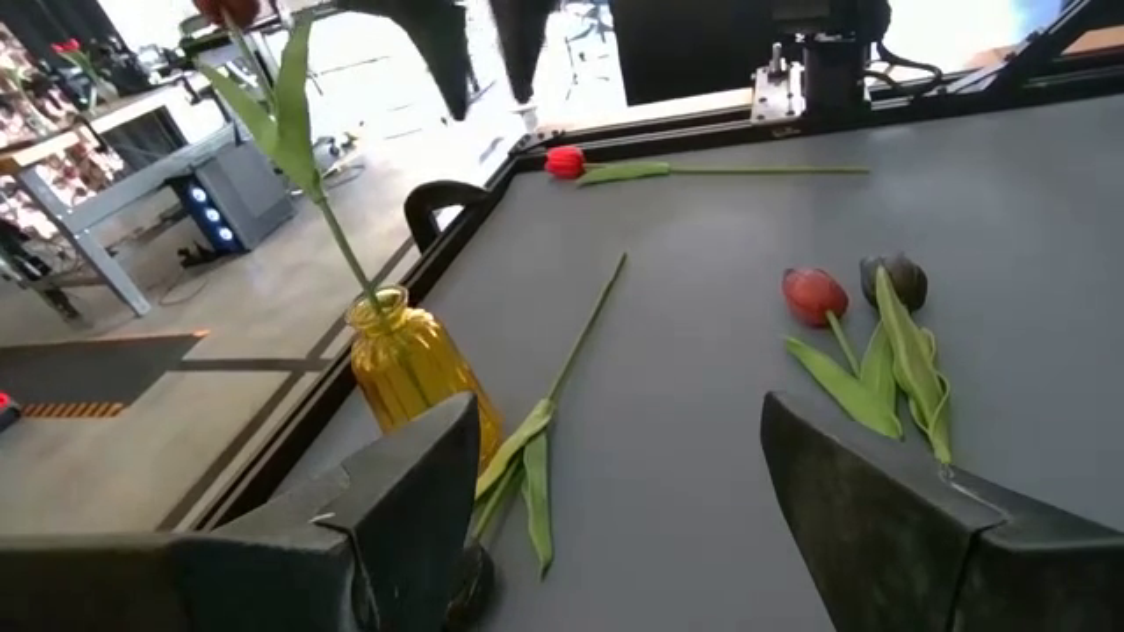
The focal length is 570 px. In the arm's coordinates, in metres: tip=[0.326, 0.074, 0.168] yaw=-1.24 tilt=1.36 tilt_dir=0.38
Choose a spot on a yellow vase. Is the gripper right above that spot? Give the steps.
Yellow vase: at (411, 369)
Spot straight below the gripper: below the picture
Offset right in the picture ~ -0.114 m
Offset up in the picture ~ 0.151 m
Picture right, in the arm's axes = (cos(yaw), sin(yaw)) = (cos(-1.24), sin(-1.24)) = (0.325, -0.946)
Picture up, in the arm's axes = (-sin(yaw), cos(yaw)) = (0.946, 0.325)
Move = offset right * picture right + offset up * picture up = -0.114 * (0.325, -0.946) + 0.151 * (0.946, 0.325) = (0.106, 0.157) m
Goal = tip + move = (0.326, 0.074) + (0.106, 0.157) = (0.432, 0.231) m
Length of the move = sqrt(0.106**2 + 0.157**2) = 0.189 m
Lined up (within 0.02 m)? 0.189 >= 0.02, so no
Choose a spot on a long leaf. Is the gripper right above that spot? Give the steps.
Long leaf: at (536, 462)
Spot straight below the gripper: below the picture
Offset right in the picture ~ -0.068 m
Offset up in the picture ~ 0.147 m
Picture right, in the arm's axes = (cos(yaw), sin(yaw)) = (cos(-1.24), sin(-1.24)) = (0.325, -0.946)
Picture up, in the arm's axes = (-sin(yaw), cos(yaw)) = (0.946, 0.325)
Move = offset right * picture right + offset up * picture up = -0.068 * (0.325, -0.946) + 0.147 * (0.946, 0.325) = (0.117, 0.112) m
Goal = tip + move = (0.326, 0.074) + (0.117, 0.112) = (0.443, 0.186) m
Length of the move = sqrt(0.117**2 + 0.112**2) = 0.162 m
Lined up (within 0.02 m)? 0.162 >= 0.02, so no
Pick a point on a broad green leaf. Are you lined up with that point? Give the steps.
Broad green leaf: at (861, 402)
Spot straight below the gripper: below the picture
Offset right in the picture ~ 0.111 m
Offset up in the picture ~ 0.149 m
Picture right, in the arm's axes = (cos(yaw), sin(yaw)) = (cos(-1.24), sin(-1.24)) = (0.325, -0.946)
Picture up, in the arm's axes = (-sin(yaw), cos(yaw)) = (0.946, 0.325)
Move = offset right * picture right + offset up * picture up = 0.111 * (0.325, -0.946) + 0.149 * (0.946, 0.325) = (0.177, -0.057) m
Goal = tip + move = (0.326, 0.074) + (0.177, -0.057) = (0.503, 0.017) m
Length of the move = sqrt(0.177**2 + (-0.057)**2) = 0.186 m
Lined up (within 0.02 m)? 0.186 >= 0.02, so no
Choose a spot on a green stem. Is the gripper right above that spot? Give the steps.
Green stem: at (564, 374)
Spot straight below the gripper: below the picture
Offset right in the picture ~ -0.053 m
Offset up in the picture ~ 0.225 m
Picture right, in the arm's axes = (cos(yaw), sin(yaw)) = (cos(-1.24), sin(-1.24)) = (0.325, -0.946)
Picture up, in the arm's axes = (-sin(yaw), cos(yaw)) = (0.946, 0.325)
Move = offset right * picture right + offset up * picture up = -0.053 * (0.325, -0.946) + 0.225 * (0.946, 0.325) = (0.196, 0.123) m
Goal = tip + move = (0.326, 0.074) + (0.196, 0.123) = (0.522, 0.197) m
Length of the move = sqrt(0.196**2 + 0.123**2) = 0.231 m
Lined up (within 0.02 m)? 0.231 >= 0.02, so no
